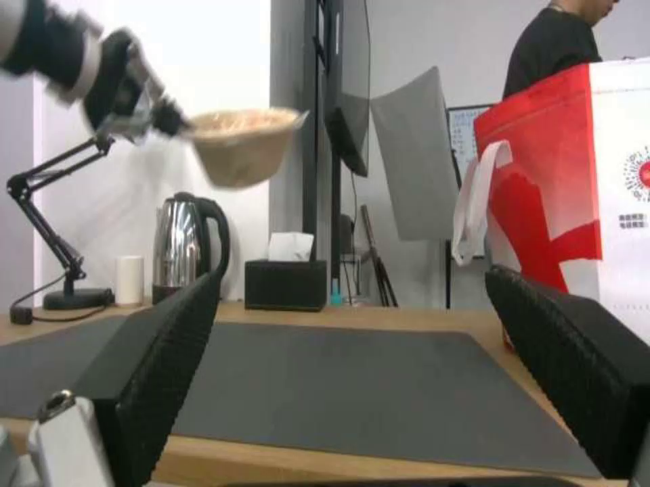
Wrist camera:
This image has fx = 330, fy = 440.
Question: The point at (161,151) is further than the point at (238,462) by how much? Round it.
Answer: 0.74 metres more distance.

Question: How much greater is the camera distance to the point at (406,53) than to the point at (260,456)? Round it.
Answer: Close to 2.67 metres.

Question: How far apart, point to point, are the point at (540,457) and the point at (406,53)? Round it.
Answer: Somewhere around 3.07 metres.

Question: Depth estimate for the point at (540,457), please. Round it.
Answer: Looks like 0.29 metres.

